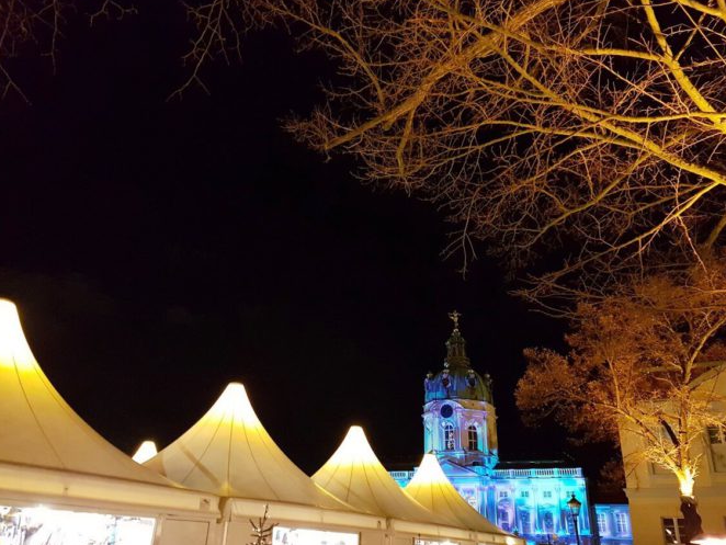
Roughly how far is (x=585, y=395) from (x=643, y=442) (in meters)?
3.45

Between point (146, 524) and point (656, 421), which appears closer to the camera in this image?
point (146, 524)

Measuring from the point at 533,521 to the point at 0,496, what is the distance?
55.6 meters

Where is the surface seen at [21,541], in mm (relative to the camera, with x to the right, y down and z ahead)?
(-3679, 2894, 5891)

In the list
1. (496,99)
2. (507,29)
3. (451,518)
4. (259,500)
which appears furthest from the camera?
(451,518)

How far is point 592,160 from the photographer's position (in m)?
5.94

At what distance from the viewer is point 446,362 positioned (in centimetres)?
6326

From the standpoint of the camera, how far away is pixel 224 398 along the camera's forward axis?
1067 centimetres

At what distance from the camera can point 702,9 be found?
4.34m

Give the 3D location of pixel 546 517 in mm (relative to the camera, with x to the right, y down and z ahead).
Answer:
(17550, 23366, 52422)

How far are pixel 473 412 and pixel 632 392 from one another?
144ft

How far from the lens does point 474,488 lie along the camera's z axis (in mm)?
54829

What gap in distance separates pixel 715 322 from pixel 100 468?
1374 centimetres

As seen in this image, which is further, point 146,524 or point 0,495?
point 146,524

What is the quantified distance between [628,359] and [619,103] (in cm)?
1241

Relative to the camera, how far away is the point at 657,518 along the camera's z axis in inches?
734

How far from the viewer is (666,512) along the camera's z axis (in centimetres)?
1855

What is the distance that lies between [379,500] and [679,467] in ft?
27.6

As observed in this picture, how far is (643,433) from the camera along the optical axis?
1530cm

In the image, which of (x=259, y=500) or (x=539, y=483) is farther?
(x=539, y=483)

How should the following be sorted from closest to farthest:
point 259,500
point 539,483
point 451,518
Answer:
point 259,500 → point 451,518 → point 539,483

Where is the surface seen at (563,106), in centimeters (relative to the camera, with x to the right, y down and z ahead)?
(187, -154, 516)

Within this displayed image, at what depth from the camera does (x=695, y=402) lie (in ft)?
51.7
